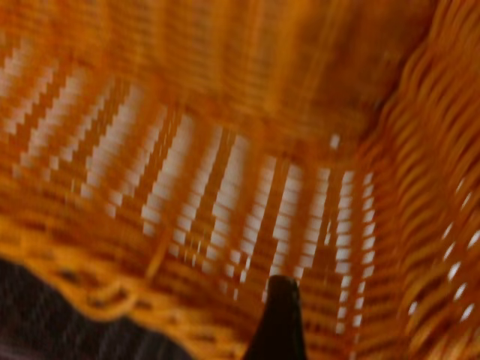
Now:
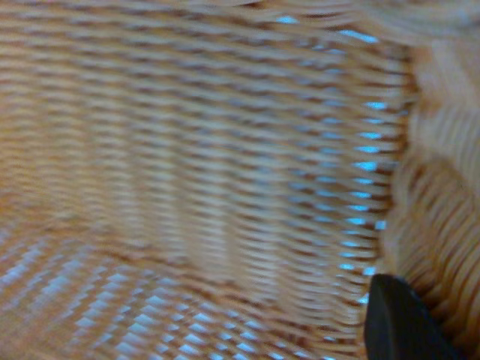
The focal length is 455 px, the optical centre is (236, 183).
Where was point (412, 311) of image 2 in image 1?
on the gripper
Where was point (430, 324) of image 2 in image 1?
on the gripper
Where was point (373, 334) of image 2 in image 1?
on the gripper
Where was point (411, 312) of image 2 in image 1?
on the gripper
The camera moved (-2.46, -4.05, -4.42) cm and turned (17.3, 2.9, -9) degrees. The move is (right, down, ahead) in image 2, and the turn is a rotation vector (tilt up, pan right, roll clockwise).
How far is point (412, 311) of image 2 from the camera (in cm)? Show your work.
Same point in image 1: it moves with the camera, so can't triangulate
Depth ≈ 10.2 cm
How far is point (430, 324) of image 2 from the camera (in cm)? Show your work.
Same point in image 1: it moves with the camera, so can't triangulate
Depth ≈ 9.8 cm
